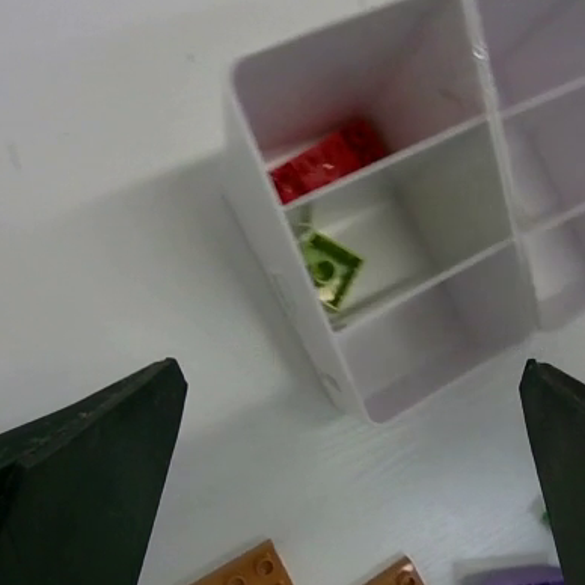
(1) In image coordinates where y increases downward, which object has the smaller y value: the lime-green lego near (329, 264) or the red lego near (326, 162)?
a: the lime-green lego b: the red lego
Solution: b
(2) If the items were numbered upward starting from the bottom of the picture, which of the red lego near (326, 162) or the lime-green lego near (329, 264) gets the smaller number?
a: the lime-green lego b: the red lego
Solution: a
